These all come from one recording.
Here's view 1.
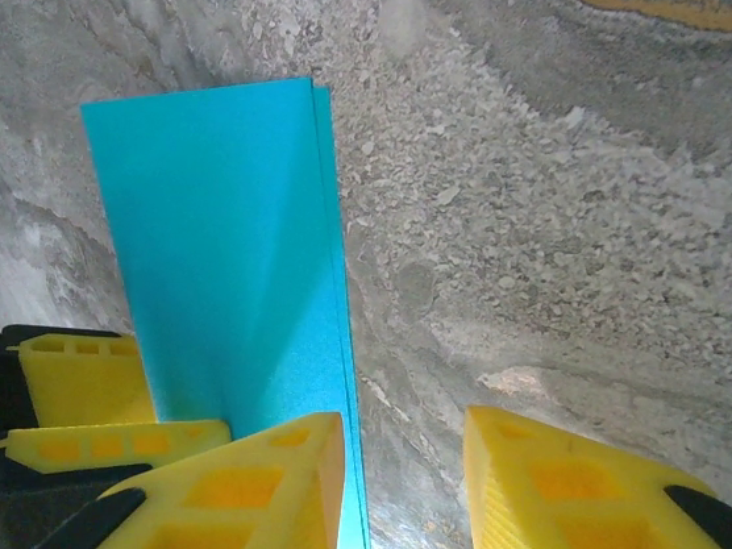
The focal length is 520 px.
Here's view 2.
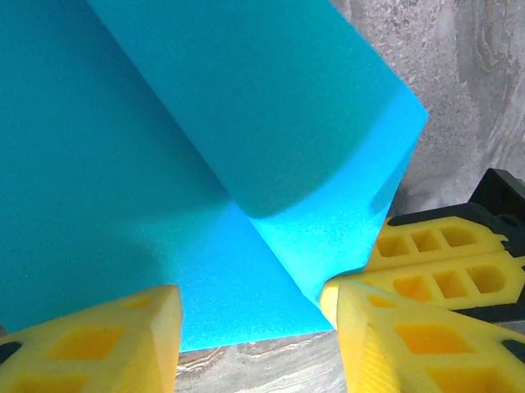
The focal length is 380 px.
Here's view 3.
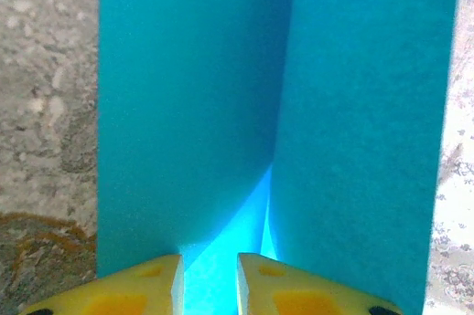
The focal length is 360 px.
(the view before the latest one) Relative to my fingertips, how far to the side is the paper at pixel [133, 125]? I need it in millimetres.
left: 25 millimeters
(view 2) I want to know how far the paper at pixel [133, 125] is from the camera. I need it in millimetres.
around 76 millimeters
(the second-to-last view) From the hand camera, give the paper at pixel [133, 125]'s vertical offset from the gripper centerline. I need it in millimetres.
up: 46 millimeters
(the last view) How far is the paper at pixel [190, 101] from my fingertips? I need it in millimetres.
around 48 millimeters
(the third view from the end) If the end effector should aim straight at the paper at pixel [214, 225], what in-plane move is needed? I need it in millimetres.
left: 56 millimeters, up: 10 millimeters
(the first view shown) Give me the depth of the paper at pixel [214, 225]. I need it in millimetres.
around 153 millimeters
